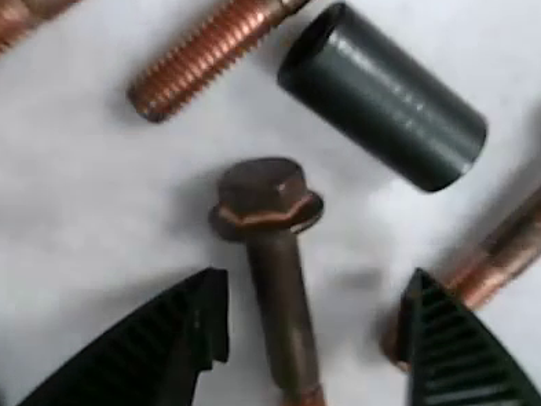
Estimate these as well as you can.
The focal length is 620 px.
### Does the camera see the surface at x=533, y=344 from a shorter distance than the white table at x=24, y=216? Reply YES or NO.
NO

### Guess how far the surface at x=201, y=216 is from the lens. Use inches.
5 inches

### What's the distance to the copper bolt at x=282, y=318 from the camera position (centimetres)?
12 centimetres

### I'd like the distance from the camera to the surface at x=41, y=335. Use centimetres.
12 centimetres

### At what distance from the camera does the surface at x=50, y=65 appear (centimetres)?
11 centimetres

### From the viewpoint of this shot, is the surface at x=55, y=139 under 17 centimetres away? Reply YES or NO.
YES

